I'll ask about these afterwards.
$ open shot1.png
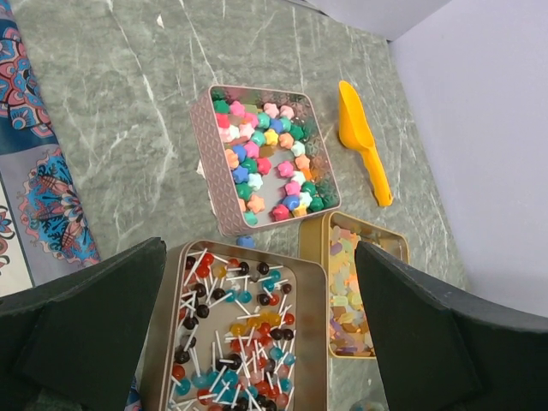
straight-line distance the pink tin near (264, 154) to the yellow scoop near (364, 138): 20.4 cm
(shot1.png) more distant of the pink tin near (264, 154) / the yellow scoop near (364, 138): the yellow scoop
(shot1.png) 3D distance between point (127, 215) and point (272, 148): 21.7 cm
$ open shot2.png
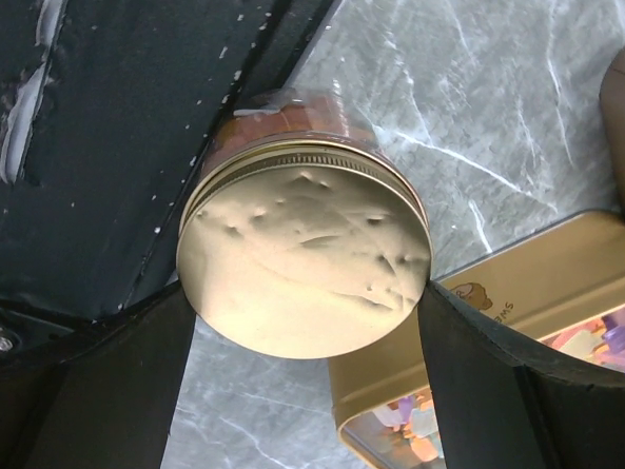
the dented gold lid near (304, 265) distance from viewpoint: 12.8 cm
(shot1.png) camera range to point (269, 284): 40.3 cm
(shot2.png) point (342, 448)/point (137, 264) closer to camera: point (137, 264)
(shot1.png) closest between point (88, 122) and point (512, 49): point (88, 122)
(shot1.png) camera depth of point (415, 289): 8.9 cm
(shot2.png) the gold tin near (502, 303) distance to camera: 21.1 cm
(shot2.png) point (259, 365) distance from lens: 26.4 cm
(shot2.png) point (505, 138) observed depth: 18.4 cm
